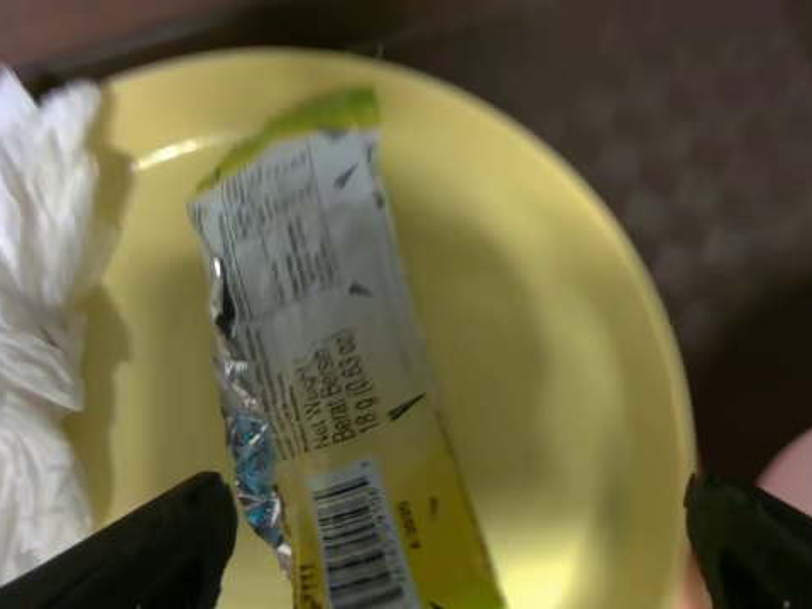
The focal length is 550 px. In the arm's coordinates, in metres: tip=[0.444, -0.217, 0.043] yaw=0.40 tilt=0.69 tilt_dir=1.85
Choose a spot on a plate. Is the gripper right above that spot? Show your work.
Plate: at (548, 337)
Going straight down, the gripper lands at: (443, 489)
Error right in the image ≈ 0.028 m
Error up in the image ≈ 0.036 m
Image right, in the arm's axes = (cos(yaw), sin(yaw)) = (cos(0.40), sin(0.40)) = (0.921, 0.389)
Image up, in the arm's axes = (-sin(yaw), cos(yaw)) = (-0.389, 0.921)
Move = error right · image right + error up · image up = 0.028 · (0.921, 0.389) + 0.036 · (-0.389, 0.921) = (0.012, 0.044) m
New position = tip + move = (0.444, -0.217) + (0.012, 0.044) = (0.456, -0.173) m
Length of the move = √(0.012² + 0.044²) = 0.046 m
Lined up (within 0.02 m)? 0.046 ≥ 0.02, so no
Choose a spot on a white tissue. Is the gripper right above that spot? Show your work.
White tissue: at (4, 183)
Going straight down, the gripper lands at: (443, 489)
Error right in the image ≈ -0.095 m
Error up in the image ≈ 0.062 m
Image right, in the arm's axes = (cos(yaw), sin(yaw)) = (cos(0.40), sin(0.40)) = (0.921, 0.389)
Image up, in the arm's axes = (-sin(yaw), cos(yaw)) = (-0.389, 0.921)
Move = error right · image right + error up · image up = -0.095 · (0.921, 0.389) + 0.062 · (-0.389, 0.921) = (-0.112, 0.020) m
New position = tip + move = (0.444, -0.217) + (-0.112, 0.020) = (0.332, -0.197) m
Length of the move = √((-0.112)² + 0.020²) = 0.114 m
Lined up (within 0.02 m)? 0.114 ≥ 0.02, so no
